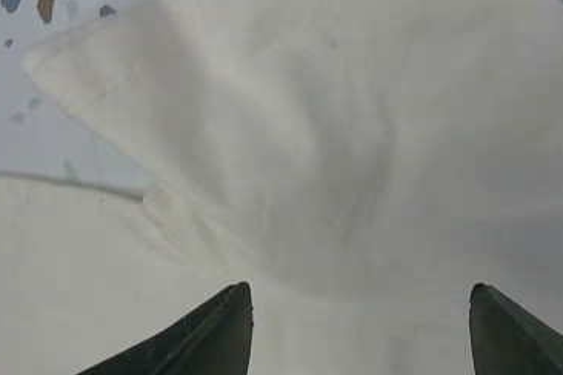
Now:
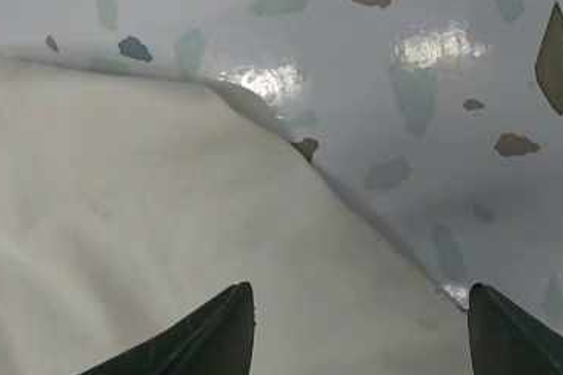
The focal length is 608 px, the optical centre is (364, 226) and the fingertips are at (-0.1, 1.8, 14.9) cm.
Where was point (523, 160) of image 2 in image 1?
out of view
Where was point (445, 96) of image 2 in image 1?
out of view
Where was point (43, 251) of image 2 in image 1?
[265, 76]
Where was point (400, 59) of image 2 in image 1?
out of view
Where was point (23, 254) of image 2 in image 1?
[245, 79]
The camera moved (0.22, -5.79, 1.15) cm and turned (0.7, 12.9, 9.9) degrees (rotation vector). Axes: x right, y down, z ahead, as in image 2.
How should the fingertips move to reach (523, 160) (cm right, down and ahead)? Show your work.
Match in image 1: out of view, so can't triangulate
Depth by eye ~ 16.4 cm
Right of the camera = (x - centre x) * depth / focal length = (523 - 364) * 16.4 / 608 = 4.3 cm
Down from the camera = (y - centre y) * depth / focal length = (160 - 226) * 16.4 / 608 = -1.8 cm
From the fingertips = (right, down, depth) - fingertips = (4.3, -1.8, 16.4) - (-0.1, 1.8, 14.9) = (4.4, -3.6, 1.5) cm
Would the fingertips close on that exact spot? no
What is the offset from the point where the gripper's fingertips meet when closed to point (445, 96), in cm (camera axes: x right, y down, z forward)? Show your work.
Match in image 1: out of view, so can't triangulate
Depth by eye ~ 16.4 cm
Right of the camera = (x - centre x) * depth / focal length = (445 - 364) * 16.4 / 608 = 2.2 cm
Down from the camera = (y - centre y) * depth / focal length = (96 - 226) * 16.4 / 608 = -3.5 cm
From the fingertips = (right, down, depth) - fingertips = (2.2, -3.5, 16.4) - (-0.1, 1.8, 14.9) = (2.3, -5.3, 1.5) cm
Would the fingertips close on that exact spot? no
